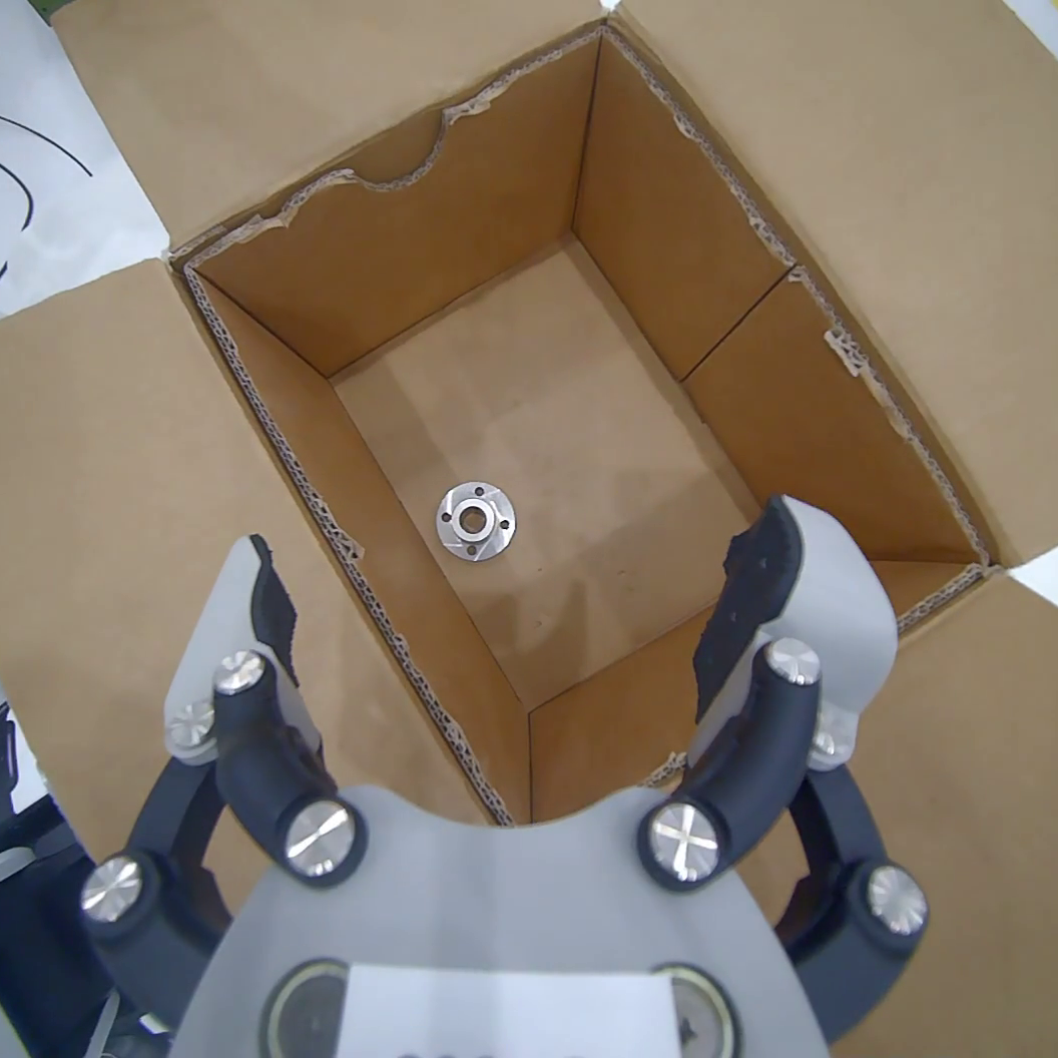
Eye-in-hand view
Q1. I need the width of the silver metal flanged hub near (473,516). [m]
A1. The silver metal flanged hub near (473,516) is approximately 0.056 m in width.

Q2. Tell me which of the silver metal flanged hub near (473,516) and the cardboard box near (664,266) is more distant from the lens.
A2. From the camera's viewpoint, the farther of the silver metal flanged hub near (473,516) and the cardboard box near (664,266) is the silver metal flanged hub.

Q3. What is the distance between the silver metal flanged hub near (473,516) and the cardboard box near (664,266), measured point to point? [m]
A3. The silver metal flanged hub near (473,516) and the cardboard box near (664,266) are 0.203 m apart.

